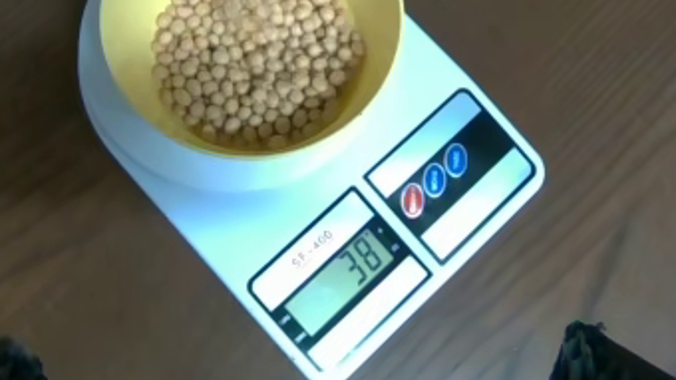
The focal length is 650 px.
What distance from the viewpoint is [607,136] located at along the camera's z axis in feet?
1.12

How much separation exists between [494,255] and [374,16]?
0.13m

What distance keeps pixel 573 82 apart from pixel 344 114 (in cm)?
14.4

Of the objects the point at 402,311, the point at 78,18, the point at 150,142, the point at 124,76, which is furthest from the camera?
the point at 78,18

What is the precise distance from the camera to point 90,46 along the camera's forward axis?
0.931ft

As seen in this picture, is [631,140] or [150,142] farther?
[631,140]

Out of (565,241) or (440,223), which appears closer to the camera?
(440,223)

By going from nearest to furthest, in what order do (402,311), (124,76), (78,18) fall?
(124,76) < (402,311) < (78,18)

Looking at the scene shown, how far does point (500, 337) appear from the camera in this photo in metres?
0.32

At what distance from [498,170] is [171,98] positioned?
0.16m

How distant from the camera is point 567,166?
33.6 cm

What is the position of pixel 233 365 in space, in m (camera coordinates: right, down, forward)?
(-0.049, 0.081, 0.306)

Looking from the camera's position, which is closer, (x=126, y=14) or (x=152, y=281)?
(x=126, y=14)

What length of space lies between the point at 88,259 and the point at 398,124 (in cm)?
16.2

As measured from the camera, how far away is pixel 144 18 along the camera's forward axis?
0.894 ft

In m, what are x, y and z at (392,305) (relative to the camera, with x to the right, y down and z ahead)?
(0.024, 0.052, 0.301)

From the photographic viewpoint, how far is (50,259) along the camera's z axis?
305 millimetres

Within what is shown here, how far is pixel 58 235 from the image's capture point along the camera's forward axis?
308 mm

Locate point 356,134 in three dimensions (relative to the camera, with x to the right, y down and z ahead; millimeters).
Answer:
(8, -27, 305)

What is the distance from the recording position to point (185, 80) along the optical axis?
10.91 inches

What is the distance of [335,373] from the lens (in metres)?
0.29

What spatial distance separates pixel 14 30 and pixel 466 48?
238 mm

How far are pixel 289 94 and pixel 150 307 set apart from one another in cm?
12.2
